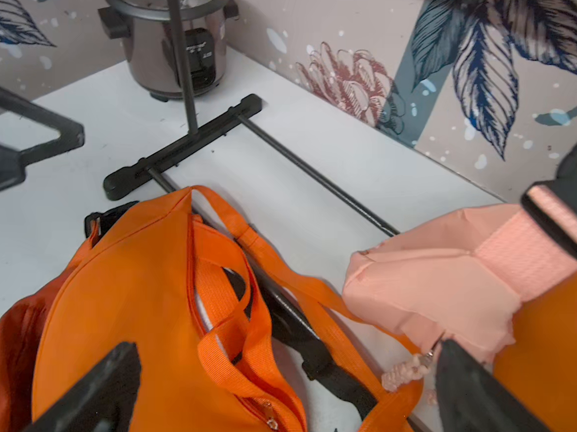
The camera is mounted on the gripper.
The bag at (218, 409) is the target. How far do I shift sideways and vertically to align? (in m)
left: 0.069m, then down: 0.257m

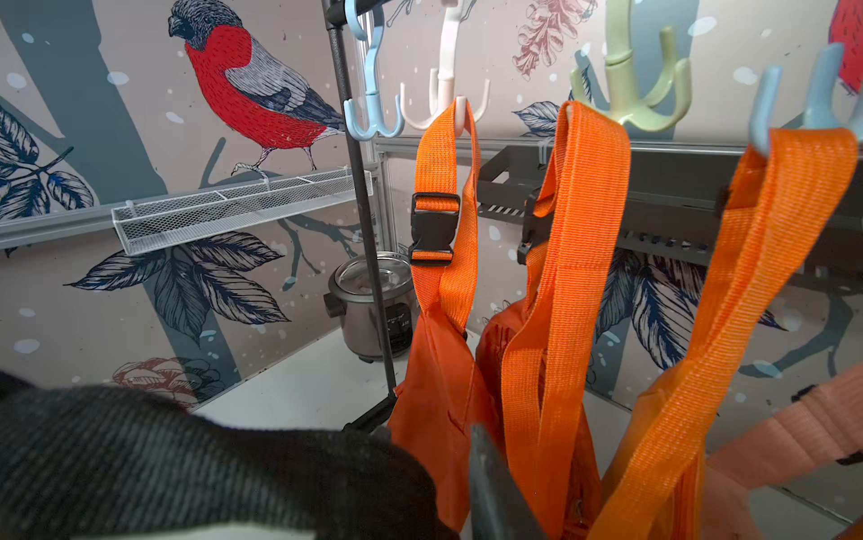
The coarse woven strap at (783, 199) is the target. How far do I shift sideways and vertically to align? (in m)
right: 0.143m, then up: 0.056m

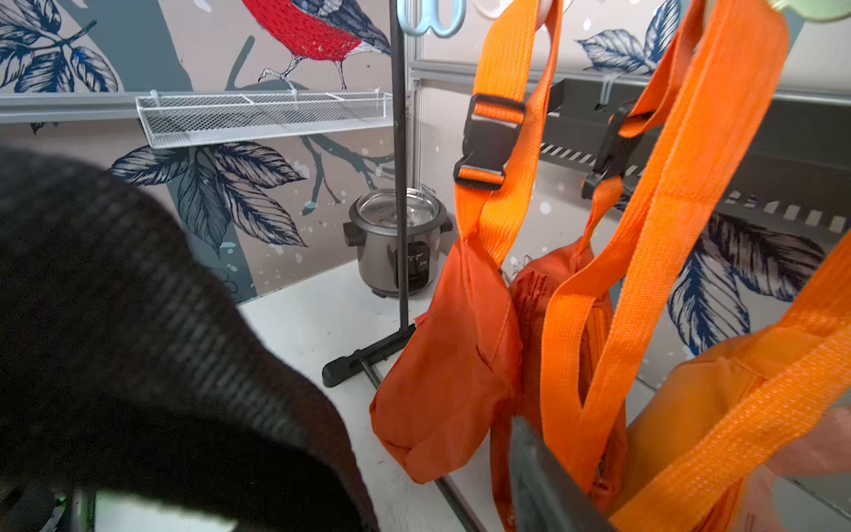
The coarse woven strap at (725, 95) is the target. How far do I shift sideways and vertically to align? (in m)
right: 0.143m, then up: 0.091m

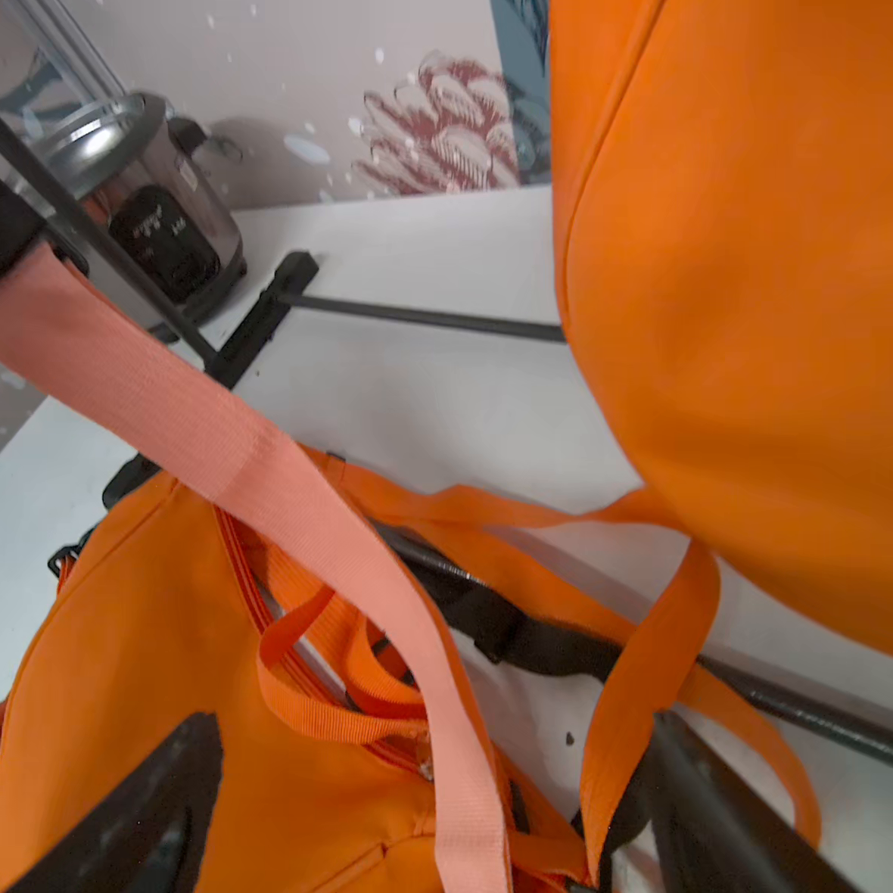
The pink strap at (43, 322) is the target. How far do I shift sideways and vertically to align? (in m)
left: 0.135m, then up: 0.045m

